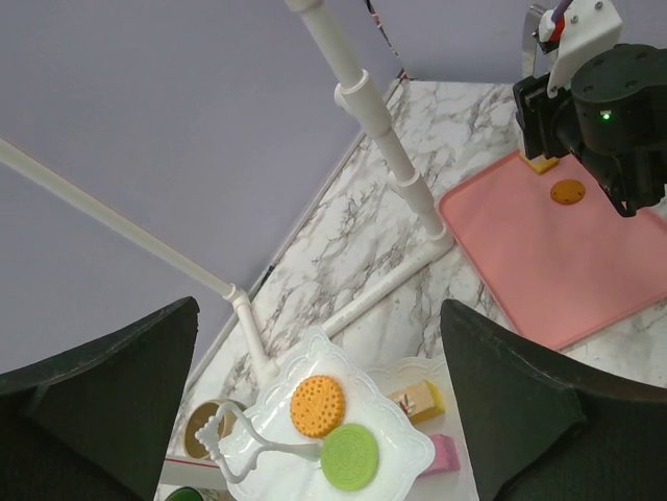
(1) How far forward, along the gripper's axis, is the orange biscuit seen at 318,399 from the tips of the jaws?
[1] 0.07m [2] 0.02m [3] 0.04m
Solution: [3] 0.04m
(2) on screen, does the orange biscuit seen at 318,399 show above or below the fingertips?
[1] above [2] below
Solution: [2] below
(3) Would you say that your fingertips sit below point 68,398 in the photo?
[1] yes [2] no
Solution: [2] no
